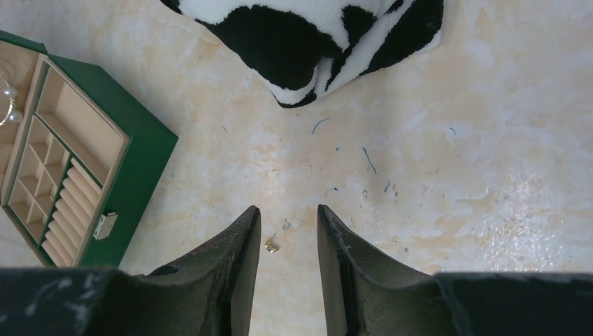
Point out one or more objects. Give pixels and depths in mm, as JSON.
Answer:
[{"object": "paler fleck", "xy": [286, 225], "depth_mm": 291}, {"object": "small metal clasp", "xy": [105, 225], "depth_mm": 329}]

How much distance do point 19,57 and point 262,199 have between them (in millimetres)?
331

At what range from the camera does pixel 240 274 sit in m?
0.087

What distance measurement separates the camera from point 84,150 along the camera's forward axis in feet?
1.126

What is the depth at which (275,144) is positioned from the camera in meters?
0.290

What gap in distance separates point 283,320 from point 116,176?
22.3cm

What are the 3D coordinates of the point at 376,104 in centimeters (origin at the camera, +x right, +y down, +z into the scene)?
(6.5, -5.4, 24.8)

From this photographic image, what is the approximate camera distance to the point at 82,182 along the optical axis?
0.335m

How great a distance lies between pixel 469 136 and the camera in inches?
8.69

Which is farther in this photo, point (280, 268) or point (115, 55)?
point (115, 55)

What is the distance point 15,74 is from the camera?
1.146ft

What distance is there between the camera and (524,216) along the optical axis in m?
0.209

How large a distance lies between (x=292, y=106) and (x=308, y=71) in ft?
0.136

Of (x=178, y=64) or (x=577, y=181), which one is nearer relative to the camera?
(x=577, y=181)

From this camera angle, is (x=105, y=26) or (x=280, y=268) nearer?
(x=280, y=268)

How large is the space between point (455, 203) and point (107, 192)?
1.080 feet

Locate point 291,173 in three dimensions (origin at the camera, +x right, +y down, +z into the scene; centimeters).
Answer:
(-0.4, 0.4, 28.5)

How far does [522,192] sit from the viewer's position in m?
0.209
